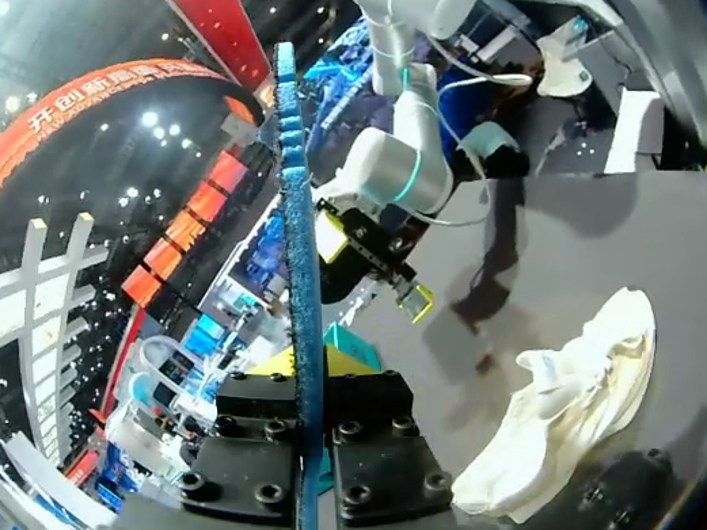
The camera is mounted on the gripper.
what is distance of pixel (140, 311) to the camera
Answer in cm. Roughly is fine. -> 564 cm
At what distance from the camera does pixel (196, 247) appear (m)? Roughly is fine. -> 5.94 m
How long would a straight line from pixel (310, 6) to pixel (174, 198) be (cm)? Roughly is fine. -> 545 cm
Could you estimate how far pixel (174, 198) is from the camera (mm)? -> 5596 mm
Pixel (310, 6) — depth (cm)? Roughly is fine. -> 429 cm
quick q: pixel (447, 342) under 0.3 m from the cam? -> no
